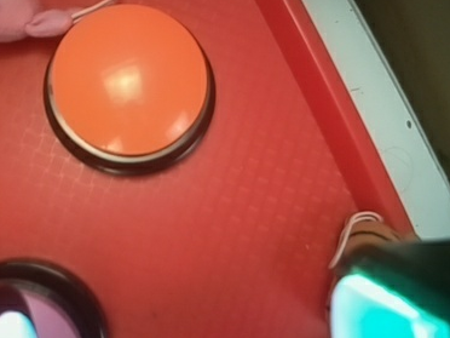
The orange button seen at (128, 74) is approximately 7 centimeters in width.
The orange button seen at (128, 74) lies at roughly 18 centimeters from the camera.
